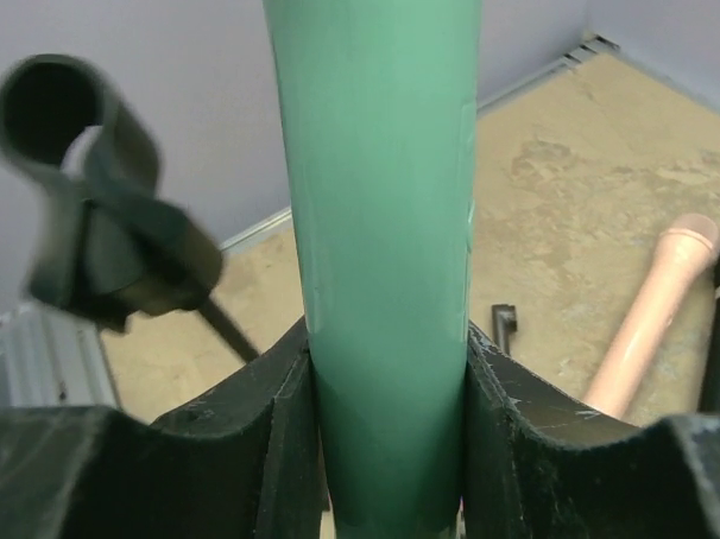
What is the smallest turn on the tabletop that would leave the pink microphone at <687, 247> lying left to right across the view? Roughly 48°.
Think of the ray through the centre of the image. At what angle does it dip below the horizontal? Roughly 53°.
